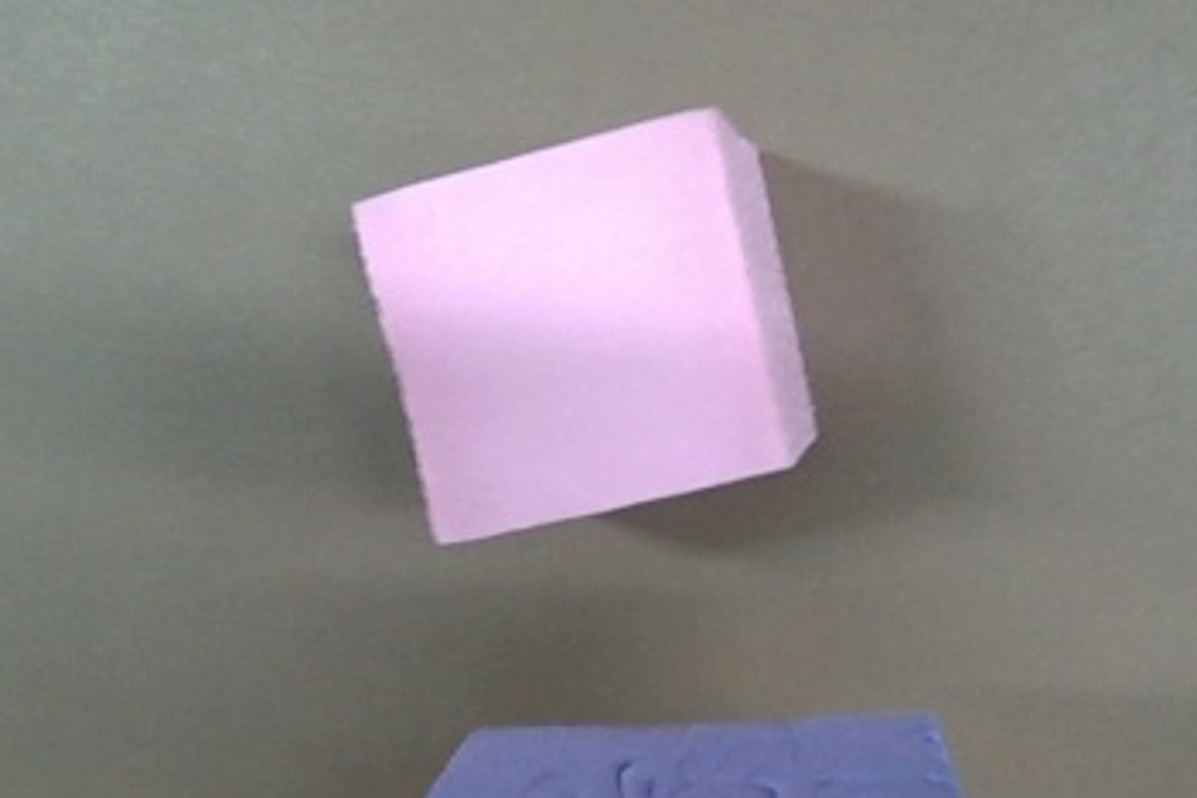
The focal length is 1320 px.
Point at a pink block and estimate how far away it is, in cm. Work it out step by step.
Pixel: (584, 305)
Endpoints: (547, 150), (635, 501)
Span in pixels = sqrt((635 - 547)**2 + (501 - 150)**2) = 362 px
Physical span ~ 5.8 cm
Distance = focal length * physical span / span in pixels = 1320 * 5.8 / 362 = 21.1 cm
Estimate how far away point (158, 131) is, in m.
0.276
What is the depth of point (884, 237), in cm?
26.4
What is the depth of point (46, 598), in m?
0.299
